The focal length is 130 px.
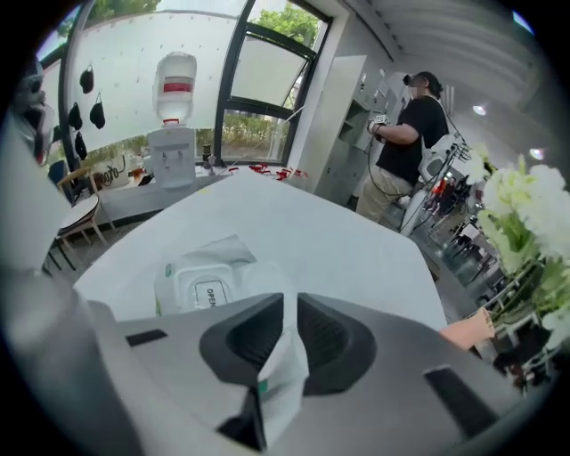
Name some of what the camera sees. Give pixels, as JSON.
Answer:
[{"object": "wrapper", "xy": [278, 374]}]

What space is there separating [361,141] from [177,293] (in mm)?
1837

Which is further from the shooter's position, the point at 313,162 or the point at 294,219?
the point at 313,162

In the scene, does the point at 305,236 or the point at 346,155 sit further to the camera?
the point at 346,155

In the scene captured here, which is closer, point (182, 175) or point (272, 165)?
point (182, 175)

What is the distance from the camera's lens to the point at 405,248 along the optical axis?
36.7cm

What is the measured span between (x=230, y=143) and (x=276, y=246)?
5.489 feet

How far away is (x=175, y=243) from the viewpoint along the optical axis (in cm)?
19.1

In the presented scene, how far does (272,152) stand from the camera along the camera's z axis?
1.768 m

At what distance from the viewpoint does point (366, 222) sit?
0.419 m

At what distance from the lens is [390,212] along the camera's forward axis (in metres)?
2.175

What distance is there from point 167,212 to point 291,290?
299 mm

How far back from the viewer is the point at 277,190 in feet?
1.378

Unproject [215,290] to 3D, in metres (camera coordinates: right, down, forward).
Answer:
(-0.081, 0.072, 0.129)

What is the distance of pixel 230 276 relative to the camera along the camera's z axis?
147 mm

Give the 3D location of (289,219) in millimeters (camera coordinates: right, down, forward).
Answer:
(0, -15, 322)

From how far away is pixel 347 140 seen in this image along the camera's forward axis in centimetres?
119.8

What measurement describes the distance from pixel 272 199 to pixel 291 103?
180.5cm
